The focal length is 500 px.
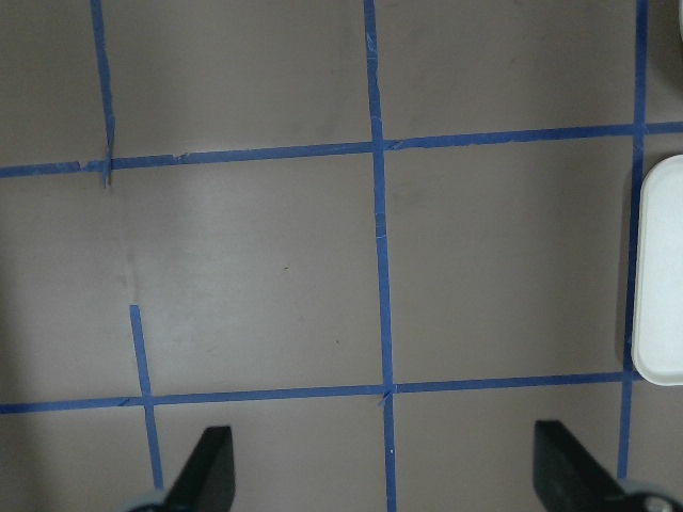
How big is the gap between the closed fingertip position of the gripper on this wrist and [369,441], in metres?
0.38

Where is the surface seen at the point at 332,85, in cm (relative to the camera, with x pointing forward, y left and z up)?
(45.1, 1.0, 15.5)

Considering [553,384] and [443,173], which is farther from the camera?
[553,384]

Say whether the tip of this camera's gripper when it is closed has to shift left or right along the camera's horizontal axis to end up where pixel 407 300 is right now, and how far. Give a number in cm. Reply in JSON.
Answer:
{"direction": "right", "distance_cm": 5.0}

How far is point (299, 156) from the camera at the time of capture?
1.518 feet

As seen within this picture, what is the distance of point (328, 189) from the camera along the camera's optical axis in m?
0.47

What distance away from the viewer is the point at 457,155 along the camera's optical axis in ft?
1.51

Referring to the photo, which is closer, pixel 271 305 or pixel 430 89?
pixel 430 89

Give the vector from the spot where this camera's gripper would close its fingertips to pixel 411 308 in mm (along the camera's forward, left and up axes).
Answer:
(328, -55, 6)

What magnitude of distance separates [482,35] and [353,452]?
16.70 inches

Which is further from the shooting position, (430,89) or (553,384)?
(553,384)

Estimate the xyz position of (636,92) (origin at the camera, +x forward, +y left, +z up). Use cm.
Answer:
(44.7, -26.5, 14.8)

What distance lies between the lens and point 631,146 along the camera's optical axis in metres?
0.46

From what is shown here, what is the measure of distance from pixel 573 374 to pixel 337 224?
0.28m

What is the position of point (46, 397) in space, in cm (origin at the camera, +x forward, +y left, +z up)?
(51.4, 30.9, -14.7)

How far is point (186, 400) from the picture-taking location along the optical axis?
1.679 ft

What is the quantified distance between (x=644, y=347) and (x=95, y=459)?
576 mm

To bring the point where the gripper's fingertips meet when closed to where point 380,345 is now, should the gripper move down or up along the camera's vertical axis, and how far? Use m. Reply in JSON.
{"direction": "down", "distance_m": 0.031}

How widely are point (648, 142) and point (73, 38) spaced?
0.53 meters

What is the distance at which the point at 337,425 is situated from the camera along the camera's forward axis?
0.51 m

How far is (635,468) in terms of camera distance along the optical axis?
0.52 m

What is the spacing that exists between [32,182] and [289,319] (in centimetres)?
27.8

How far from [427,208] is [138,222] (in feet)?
0.91

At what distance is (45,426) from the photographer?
1.705ft

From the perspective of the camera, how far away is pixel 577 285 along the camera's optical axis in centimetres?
48.0
